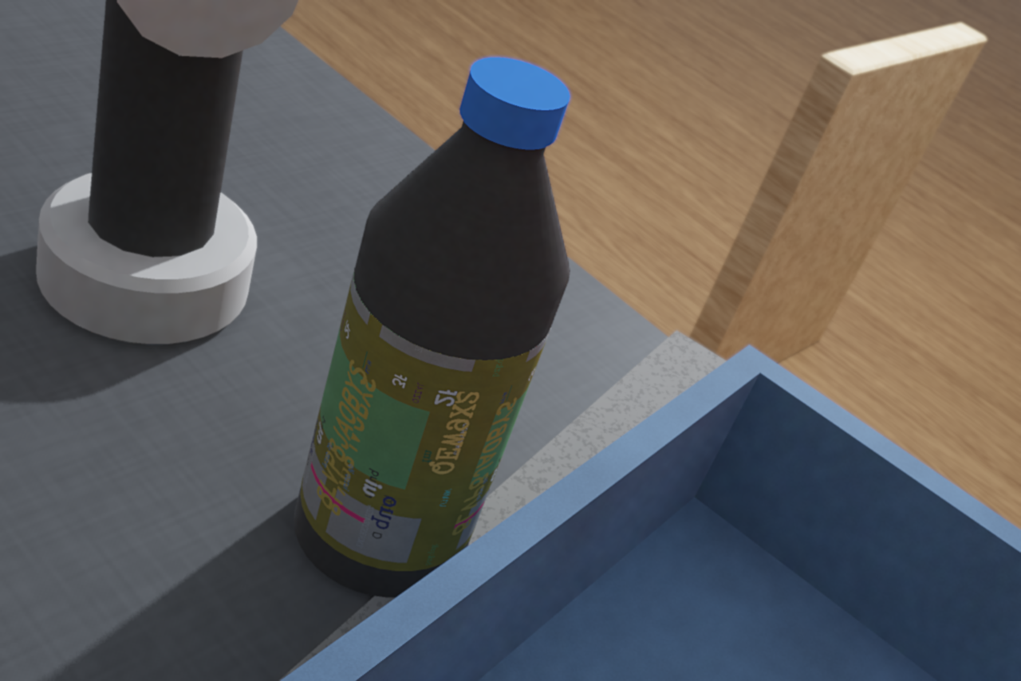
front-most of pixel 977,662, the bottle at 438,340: The bottle at 438,340
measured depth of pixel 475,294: 0.36 meters
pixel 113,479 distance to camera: 0.45 meters
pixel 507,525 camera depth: 0.38 meters
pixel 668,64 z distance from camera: 2.84 meters
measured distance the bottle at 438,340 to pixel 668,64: 2.59 meters
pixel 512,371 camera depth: 0.38 meters
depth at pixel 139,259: 0.50 meters
